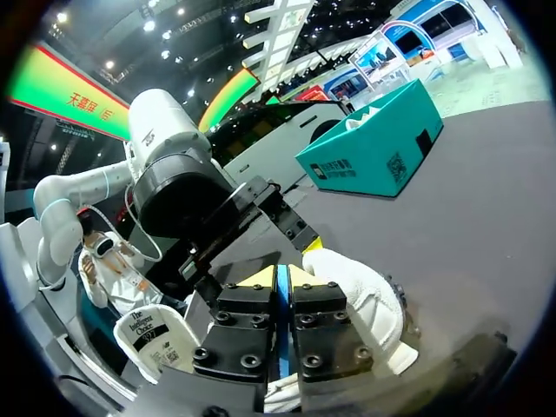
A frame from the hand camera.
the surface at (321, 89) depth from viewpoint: 624 cm
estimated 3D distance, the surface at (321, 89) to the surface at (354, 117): 708 cm
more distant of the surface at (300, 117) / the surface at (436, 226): the surface at (300, 117)
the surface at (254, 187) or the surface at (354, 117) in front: the surface at (254, 187)
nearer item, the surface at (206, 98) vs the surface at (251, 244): the surface at (251, 244)
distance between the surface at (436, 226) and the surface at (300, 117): 269 cm
